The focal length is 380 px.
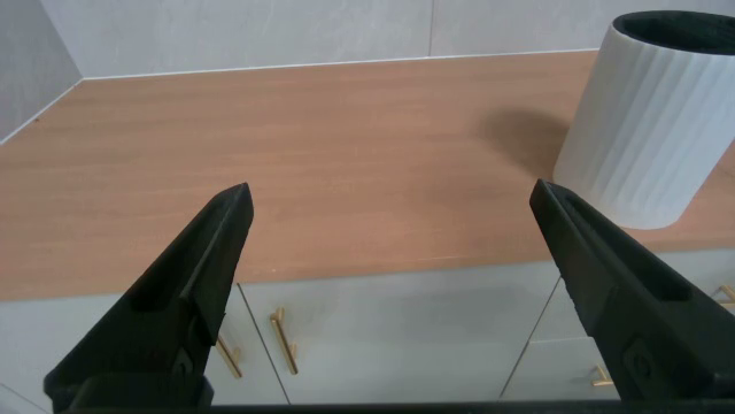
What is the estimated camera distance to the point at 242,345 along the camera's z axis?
0.481 m

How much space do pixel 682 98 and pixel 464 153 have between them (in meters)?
0.265

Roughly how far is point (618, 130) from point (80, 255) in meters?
0.592

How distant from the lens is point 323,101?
68.2cm

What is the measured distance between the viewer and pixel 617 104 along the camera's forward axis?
35.3cm

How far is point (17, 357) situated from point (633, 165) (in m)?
0.743

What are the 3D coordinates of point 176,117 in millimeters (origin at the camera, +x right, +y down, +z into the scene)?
(-335, -168, 652)

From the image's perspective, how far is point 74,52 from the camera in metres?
0.766

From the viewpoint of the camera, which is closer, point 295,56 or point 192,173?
point 192,173

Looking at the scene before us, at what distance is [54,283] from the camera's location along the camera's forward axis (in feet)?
1.286

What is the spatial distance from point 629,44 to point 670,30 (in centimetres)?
9.4

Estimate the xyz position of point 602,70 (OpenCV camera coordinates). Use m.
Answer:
(0.237, -0.142, 0.367)

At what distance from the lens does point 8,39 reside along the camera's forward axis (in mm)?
646

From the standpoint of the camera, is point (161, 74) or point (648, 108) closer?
point (648, 108)

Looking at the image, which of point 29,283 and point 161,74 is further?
point 161,74

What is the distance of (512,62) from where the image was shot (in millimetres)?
807

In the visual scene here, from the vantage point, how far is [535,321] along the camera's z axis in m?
0.515
